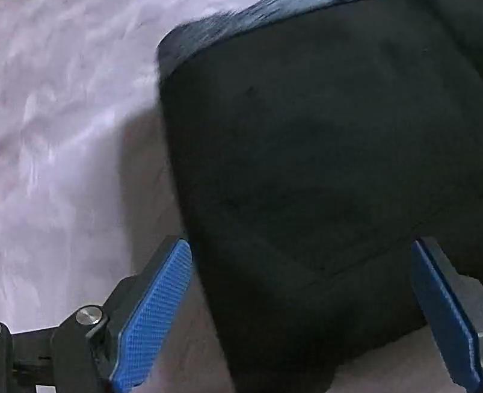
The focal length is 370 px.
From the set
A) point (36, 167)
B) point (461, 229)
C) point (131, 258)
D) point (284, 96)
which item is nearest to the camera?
point (461, 229)

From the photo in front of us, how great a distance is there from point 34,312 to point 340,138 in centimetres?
24.1

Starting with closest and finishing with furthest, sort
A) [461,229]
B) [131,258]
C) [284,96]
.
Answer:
[461,229]
[284,96]
[131,258]

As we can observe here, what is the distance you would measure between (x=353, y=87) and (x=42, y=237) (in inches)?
9.13

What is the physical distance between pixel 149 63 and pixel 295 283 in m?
0.191

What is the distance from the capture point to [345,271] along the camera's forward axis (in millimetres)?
146

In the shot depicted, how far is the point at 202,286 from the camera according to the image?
0.163 m

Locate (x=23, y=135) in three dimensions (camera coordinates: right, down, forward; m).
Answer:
(-0.186, -0.043, 0.273)

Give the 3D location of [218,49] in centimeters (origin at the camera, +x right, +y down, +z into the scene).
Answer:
(-1.3, -7.3, 17.7)

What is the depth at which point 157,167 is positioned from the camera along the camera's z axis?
23.5cm

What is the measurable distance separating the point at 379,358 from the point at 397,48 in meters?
0.164

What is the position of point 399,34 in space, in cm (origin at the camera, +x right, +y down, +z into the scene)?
(7.9, -8.1, 16.2)

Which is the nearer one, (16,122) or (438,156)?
(438,156)

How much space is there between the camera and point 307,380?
145mm

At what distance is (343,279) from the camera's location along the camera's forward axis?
0.146m

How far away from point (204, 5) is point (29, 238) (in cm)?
21.9

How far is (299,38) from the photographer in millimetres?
171

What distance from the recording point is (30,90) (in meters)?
0.280

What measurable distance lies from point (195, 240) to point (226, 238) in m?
0.016

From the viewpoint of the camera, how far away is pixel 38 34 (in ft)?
0.963

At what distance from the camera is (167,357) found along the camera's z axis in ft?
0.678

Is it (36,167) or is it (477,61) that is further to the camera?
(36,167)
